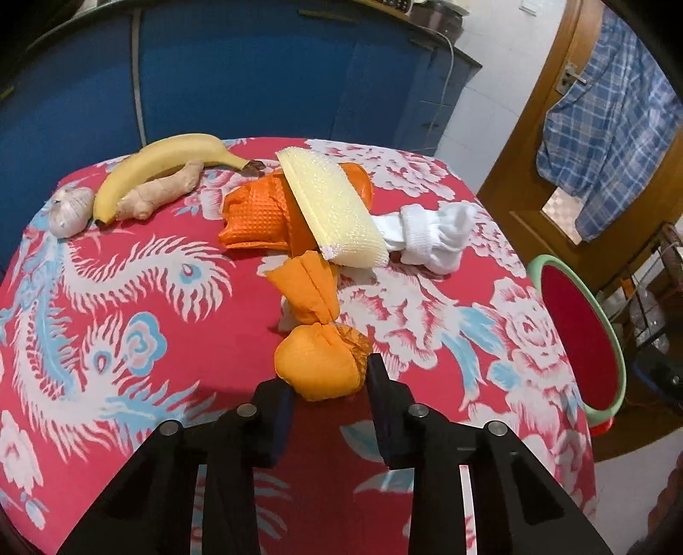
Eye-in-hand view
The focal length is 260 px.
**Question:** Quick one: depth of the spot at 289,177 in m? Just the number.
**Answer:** 0.138

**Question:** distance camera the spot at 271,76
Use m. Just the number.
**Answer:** 0.380

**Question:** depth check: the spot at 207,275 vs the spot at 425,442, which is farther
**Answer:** spot at 207,275

